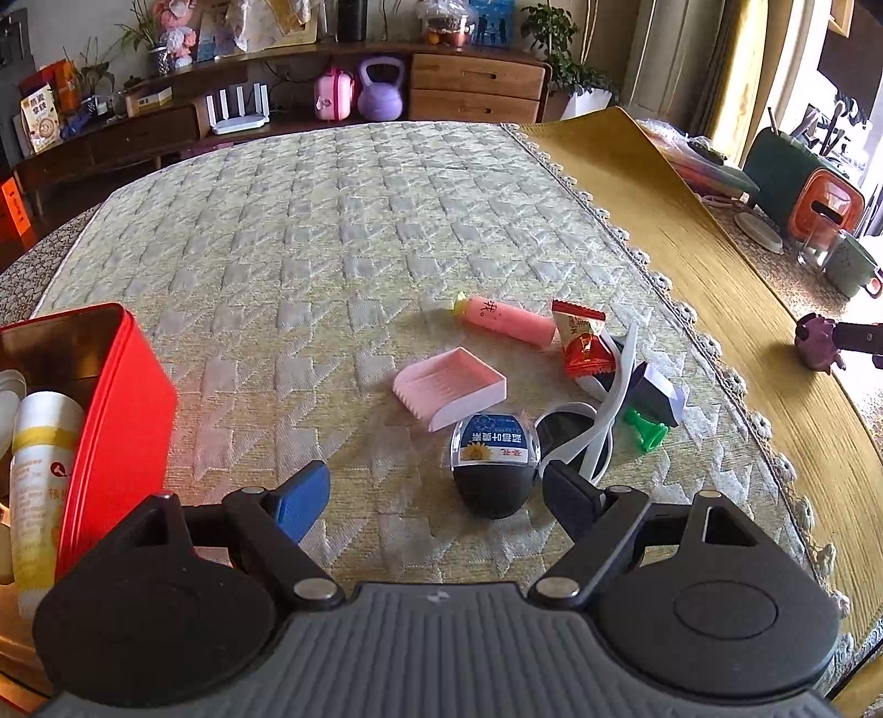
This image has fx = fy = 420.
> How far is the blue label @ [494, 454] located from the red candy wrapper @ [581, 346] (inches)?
3.1 inches
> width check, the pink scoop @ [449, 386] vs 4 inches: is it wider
No
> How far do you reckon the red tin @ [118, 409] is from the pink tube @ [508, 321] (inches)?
8.0 inches
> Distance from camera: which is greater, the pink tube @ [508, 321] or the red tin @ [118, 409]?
The pink tube
